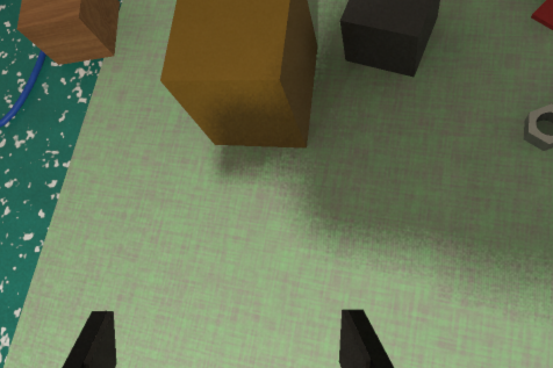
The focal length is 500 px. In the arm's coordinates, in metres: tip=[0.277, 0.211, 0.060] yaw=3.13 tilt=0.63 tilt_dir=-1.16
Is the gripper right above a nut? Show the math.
Nut: at (552, 116)
Where the gripper would land if it went straight down: (303, 341)
Error right in the picture ≈ 0.135 m
Error up in the picture ≈ 0.109 m
Picture right, in the arm's axes = (cos(yaw), sin(yaw)) = (cos(3.13), sin(3.13)) = (-1.000, 0.012)
Picture up, in the arm's axes = (-sin(yaw), cos(yaw)) = (-0.012, -1.000)
Move = error right × picture right + error up × picture up = 0.135 × (-1.000, 0.012) + 0.109 × (-0.012, -1.000) = (-0.136, -0.107) m
Goal = tip + move = (0.277, 0.211) + (-0.136, -0.107) = (0.141, 0.104) m
Length of the move = √((-0.136)² + (-0.107)²) = 0.173 m
Lined up (within 0.02 m)? 0.173 ≥ 0.02, so no
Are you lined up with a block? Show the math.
Block: at (243, 55)
Where the gripper would land if it went straight down: (303, 341)
Error right in the picture ≈ -0.008 m
Error up in the picture ≈ 0.124 m
Picture right, in the arm's axes = (cos(yaw), sin(yaw)) = (cos(3.13), sin(3.13)) = (-1.000, 0.012)
Picture up, in the arm's axes = (-sin(yaw), cos(yaw)) = (-0.012, -1.000)
Move = error right × picture right + error up × picture up = -0.008 × (-1.000, 0.012) + 0.124 × (-0.012, -1.000) = (0.007, -0.124) m
Goal = tip + move = (0.277, 0.211) + (0.007, -0.124) = (0.284, 0.087) m
Length of the move = √(0.007² + (-0.124)²) = 0.124 m
Lined up (within 0.02 m)? 0.124 ≥ 0.02, so no
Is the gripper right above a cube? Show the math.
Cube: at (69, 14)
Where the gripper would land if it went straight down: (303, 341)
Error right in the picture ≈ -0.132 m
Error up in the picture ≈ 0.198 m
Picture right, in the arm's axes = (cos(yaw), sin(yaw)) = (cos(3.13), sin(3.13)) = (-1.000, 0.012)
Picture up, in the arm's axes = (-sin(yaw), cos(yaw)) = (-0.012, -1.000)
Move = error right × picture right + error up × picture up = -0.132 × (-1.000, 0.012) + 0.198 × (-0.012, -1.000) = (0.130, -0.200) m
Goal = tip + move = (0.277, 0.211) + (0.130, -0.200) = (0.407, 0.011) m
Length of the move = √(0.130² + (-0.200)²) = 0.239 m
Lined up (within 0.02 m)? 0.239 ≥ 0.02, so no
